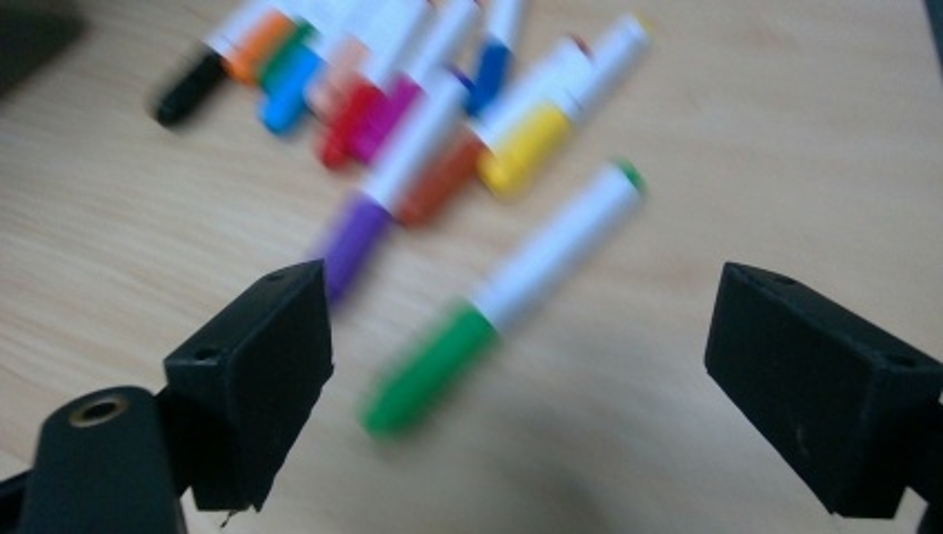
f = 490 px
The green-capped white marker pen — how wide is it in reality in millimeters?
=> 16 millimetres.
